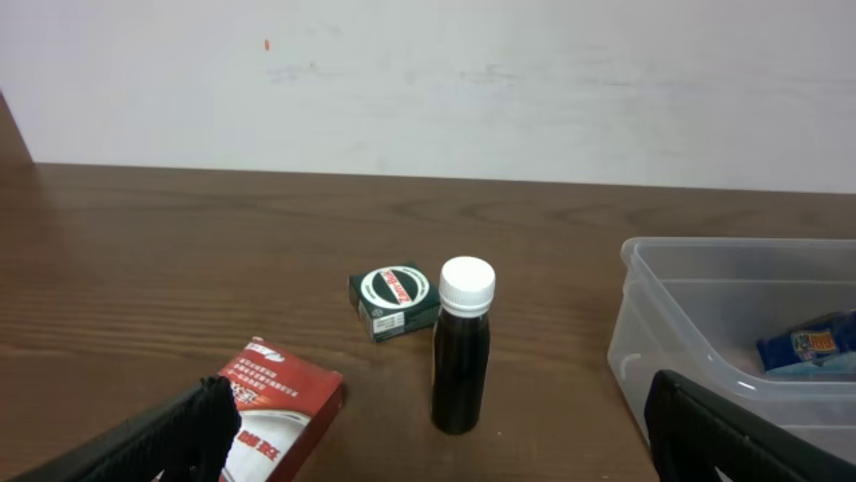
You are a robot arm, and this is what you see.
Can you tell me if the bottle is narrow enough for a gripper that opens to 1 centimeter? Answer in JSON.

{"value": false}

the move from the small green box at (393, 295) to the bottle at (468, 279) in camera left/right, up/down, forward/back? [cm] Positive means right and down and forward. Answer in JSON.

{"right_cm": 5.0, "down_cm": -2.3, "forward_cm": -12.0}

